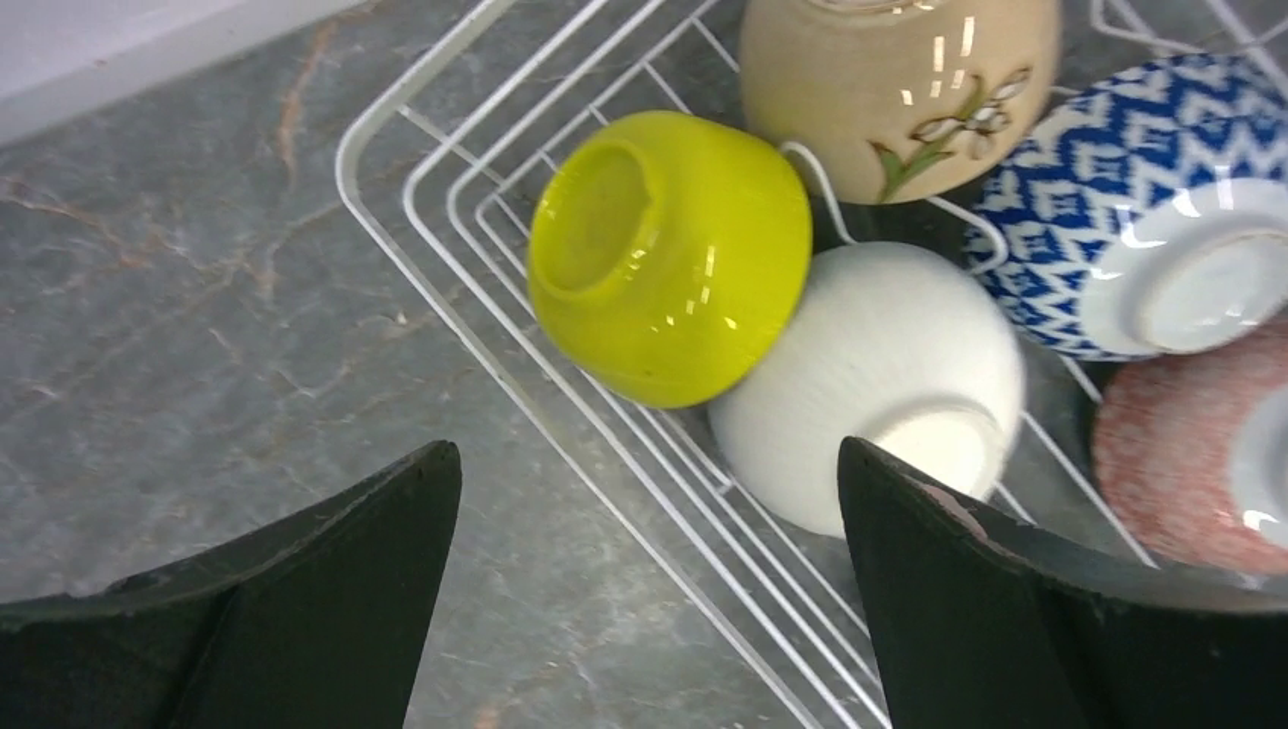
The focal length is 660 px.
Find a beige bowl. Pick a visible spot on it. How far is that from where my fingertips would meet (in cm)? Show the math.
Where the fingertips would meet: pixel (645, 448), depth ≈ 14.9 cm
Beige bowl: pixel (896, 84), depth ≈ 20.5 cm
Ahead = object depth - fingertip depth = 20.5 - 14.9 = 5.6 cm
Right of the fingertips ≈ 7.8 cm
Down from the fingertips ≈ -10.7 cm
Distance = √(ahead² + right² + down²) = √(5.6² + 7.8² + (-10.7)²) = 14.4 cm
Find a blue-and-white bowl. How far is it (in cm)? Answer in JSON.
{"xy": [1124, 213], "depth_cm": 20.6}
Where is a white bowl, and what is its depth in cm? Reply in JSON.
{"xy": [881, 380], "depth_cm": 20.6}
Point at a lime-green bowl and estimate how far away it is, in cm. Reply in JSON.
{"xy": [669, 251], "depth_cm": 20.4}
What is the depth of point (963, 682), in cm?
8.8
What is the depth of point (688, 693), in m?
0.341
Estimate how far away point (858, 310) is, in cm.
21.6
